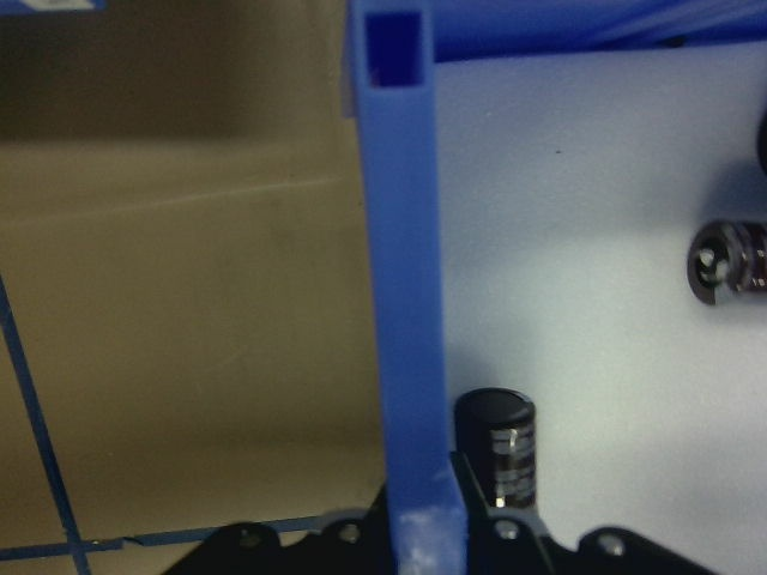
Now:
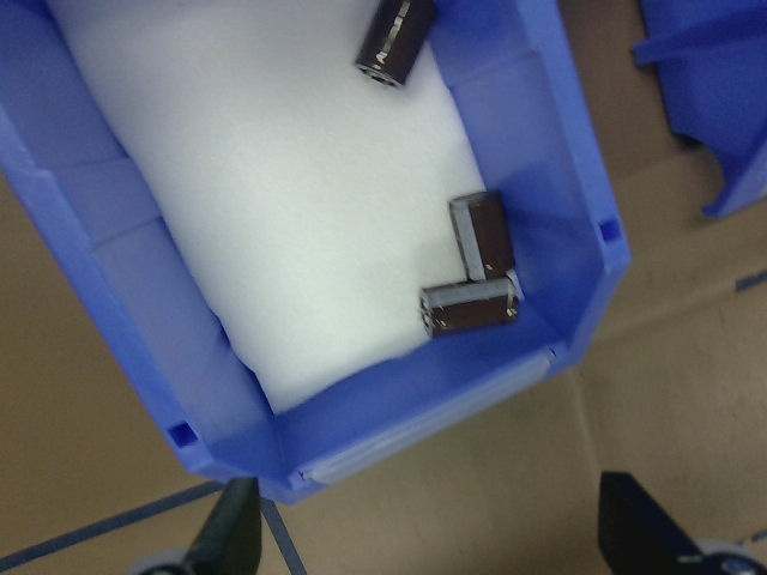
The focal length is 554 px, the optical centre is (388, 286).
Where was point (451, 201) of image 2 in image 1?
out of view
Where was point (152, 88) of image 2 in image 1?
out of view
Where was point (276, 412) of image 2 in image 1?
out of view
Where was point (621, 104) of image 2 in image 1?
out of view
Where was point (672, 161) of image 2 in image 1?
out of view
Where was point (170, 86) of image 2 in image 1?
out of view
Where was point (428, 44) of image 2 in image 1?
out of view
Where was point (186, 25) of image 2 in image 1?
out of view
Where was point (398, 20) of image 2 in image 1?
out of view
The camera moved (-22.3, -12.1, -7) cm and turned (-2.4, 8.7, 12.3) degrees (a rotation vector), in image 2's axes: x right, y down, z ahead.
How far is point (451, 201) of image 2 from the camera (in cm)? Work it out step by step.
Same point in image 1: out of view, so can't triangulate
Depth by eye ≈ 31.5 cm
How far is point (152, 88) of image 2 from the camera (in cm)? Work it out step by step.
Same point in image 1: out of view, so can't triangulate
Depth by eye ≈ 28.1 cm
